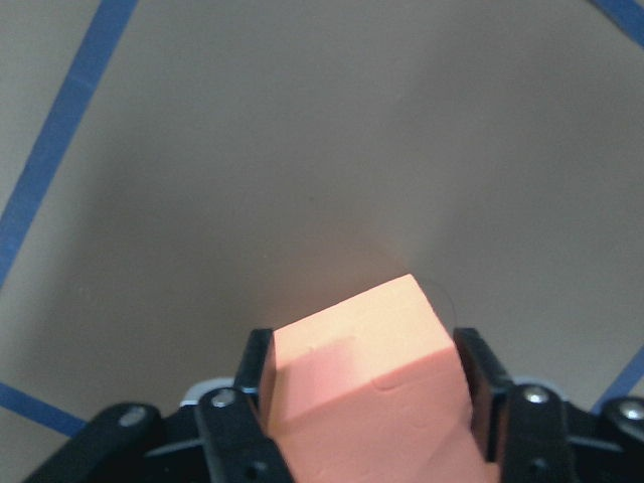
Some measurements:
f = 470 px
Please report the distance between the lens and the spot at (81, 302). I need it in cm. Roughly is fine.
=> 18
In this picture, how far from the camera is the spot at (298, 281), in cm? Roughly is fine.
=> 18
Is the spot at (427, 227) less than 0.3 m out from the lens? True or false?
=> True
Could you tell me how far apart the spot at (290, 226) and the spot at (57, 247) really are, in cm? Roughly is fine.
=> 8
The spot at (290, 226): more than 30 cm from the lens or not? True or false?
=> False
